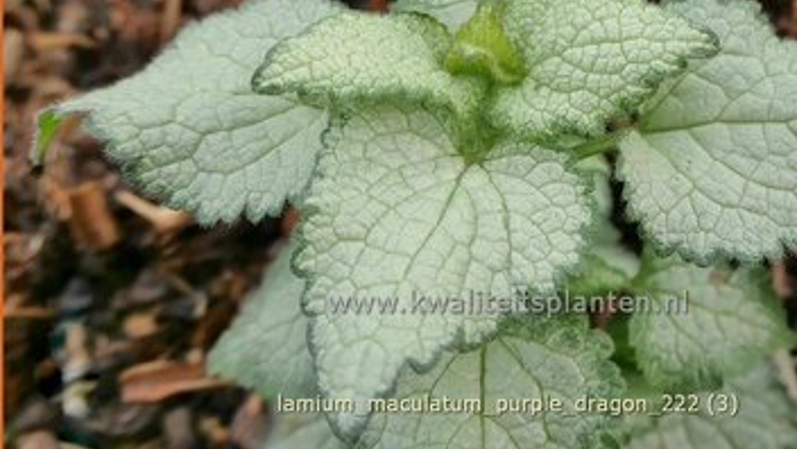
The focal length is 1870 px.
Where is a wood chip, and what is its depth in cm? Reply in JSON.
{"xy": [164, 382], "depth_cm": 30.4}
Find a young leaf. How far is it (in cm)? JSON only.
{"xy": [782, 134], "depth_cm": 23.6}
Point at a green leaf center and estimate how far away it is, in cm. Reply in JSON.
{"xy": [485, 48], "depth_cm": 24.1}
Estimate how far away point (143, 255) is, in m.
0.314
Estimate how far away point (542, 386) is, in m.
0.248
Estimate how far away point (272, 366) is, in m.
0.268
